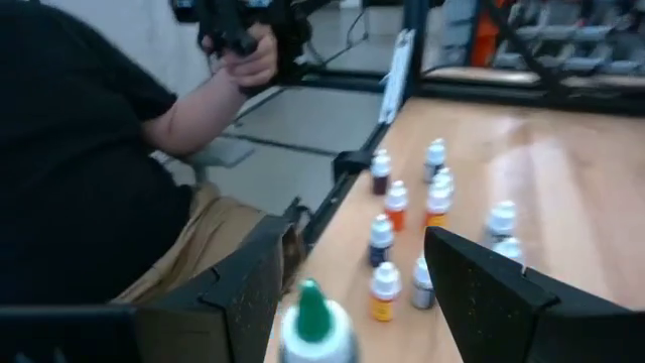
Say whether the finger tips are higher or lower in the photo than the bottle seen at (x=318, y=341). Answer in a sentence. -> The finger tips are higher in the photo.
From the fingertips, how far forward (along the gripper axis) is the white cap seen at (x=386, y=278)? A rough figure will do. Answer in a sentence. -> In the pointing direction, the distance still to close between the jaws and the white cap seen at (x=386, y=278) is 8 cm.
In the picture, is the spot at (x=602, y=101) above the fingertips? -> Yes.
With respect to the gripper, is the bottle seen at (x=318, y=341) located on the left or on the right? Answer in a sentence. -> To grasp the bottle seen at (x=318, y=341), the jaws have to slide left.
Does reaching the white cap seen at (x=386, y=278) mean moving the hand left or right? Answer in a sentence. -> Aligning the TCP with the white cap seen at (x=386, y=278) requires a shift to the right.
